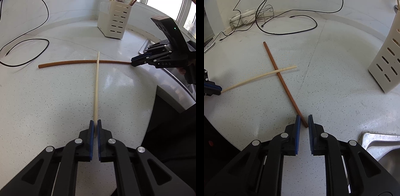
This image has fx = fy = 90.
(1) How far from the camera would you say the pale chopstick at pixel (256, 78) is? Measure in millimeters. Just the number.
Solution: 166
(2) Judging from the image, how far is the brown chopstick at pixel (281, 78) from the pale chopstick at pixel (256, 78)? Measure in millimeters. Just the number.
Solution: 55
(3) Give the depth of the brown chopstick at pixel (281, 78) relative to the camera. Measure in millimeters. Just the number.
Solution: 163
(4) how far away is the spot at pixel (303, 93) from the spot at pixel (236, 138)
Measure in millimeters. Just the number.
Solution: 142
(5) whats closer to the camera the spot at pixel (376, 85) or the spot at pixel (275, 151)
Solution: spot at pixel (275, 151)
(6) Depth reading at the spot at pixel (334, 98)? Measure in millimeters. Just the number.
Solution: 145
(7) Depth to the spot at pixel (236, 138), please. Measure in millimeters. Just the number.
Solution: 117
